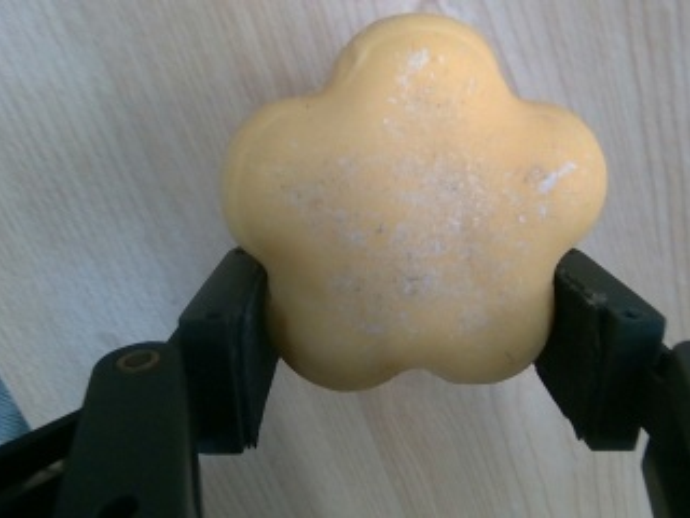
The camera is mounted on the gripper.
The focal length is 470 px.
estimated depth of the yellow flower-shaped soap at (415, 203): 2.8 in
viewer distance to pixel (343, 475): 5.3 in
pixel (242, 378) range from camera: 2.9 in
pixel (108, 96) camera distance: 4.4 in
